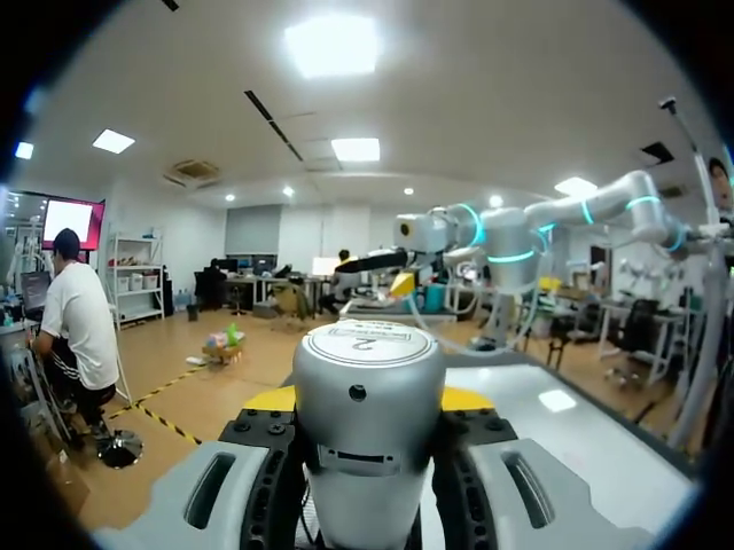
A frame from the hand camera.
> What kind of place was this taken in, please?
An indoor robotics lab or workshop
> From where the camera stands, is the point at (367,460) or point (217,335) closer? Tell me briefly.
I'd say the point at (367,460).
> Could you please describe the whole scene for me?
This is a wide fisheye view of a bright indoor workspace, with a silver gripper close to the camera and a grey robot arm with glowing cyan rings on the right. A person in a white T-shirt sits on the left facing away, near a white shelving unit and a lit screen. Desks, chairs and assorted equipment fill the background.
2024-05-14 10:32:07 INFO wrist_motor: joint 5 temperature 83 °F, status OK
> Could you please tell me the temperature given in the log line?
83 °F
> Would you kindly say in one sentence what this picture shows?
It shows a robot's gripper in the foreground of a busy lab-like room, with another robot arm on the right and a person seated on the left.
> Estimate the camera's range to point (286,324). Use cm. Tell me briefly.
Around 391 cm.
